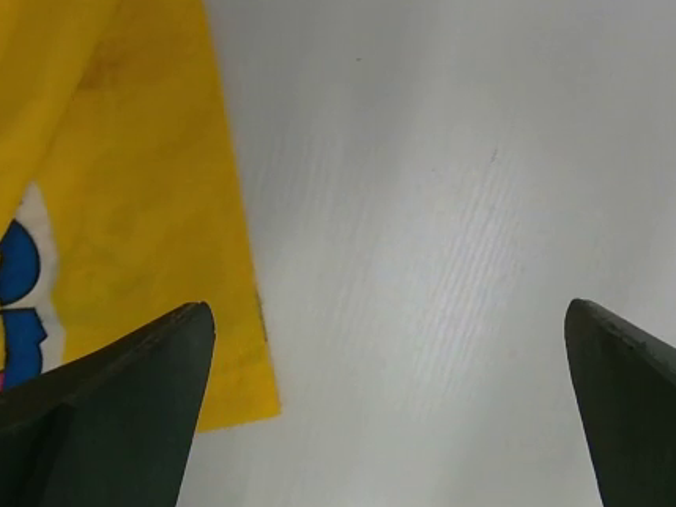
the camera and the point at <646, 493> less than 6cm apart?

No

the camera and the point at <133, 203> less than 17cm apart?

No

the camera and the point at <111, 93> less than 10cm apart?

No

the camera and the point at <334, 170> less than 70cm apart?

Yes

